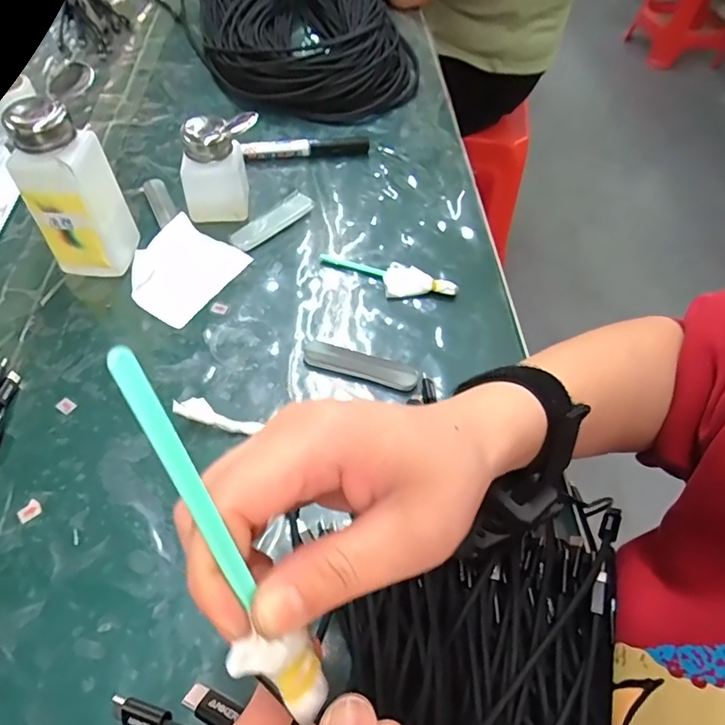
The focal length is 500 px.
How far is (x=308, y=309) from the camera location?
406 mm

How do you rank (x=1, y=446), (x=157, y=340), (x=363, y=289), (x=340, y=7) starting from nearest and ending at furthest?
(x=1, y=446)
(x=157, y=340)
(x=363, y=289)
(x=340, y=7)

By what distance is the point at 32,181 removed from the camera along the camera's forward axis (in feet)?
1.134

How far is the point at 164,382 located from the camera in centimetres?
35.9

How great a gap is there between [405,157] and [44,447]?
1.419 feet

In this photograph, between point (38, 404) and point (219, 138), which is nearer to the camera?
point (38, 404)

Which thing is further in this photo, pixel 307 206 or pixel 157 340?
pixel 307 206

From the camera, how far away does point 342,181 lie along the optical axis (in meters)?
0.511

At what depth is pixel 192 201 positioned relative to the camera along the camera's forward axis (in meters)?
0.443

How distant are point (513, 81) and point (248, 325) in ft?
3.387

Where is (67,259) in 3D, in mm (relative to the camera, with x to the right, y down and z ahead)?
(-236, -82, 400)

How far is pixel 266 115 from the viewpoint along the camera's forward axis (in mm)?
572

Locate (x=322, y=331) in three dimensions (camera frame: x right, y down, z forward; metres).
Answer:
(-0.031, -0.024, 0.388)

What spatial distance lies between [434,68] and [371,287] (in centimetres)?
40.0

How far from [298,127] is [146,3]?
40.7 cm

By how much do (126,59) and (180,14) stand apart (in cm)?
14.3

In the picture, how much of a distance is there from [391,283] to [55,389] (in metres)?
0.266

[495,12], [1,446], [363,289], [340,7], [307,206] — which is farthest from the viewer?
[495,12]

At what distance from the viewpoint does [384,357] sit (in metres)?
0.383

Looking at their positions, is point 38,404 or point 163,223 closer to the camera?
point 38,404

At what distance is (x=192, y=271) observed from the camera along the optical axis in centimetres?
42.3

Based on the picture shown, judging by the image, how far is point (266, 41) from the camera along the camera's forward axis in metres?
0.634

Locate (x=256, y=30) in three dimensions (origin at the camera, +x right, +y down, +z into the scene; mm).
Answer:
(-131, -409, 631)
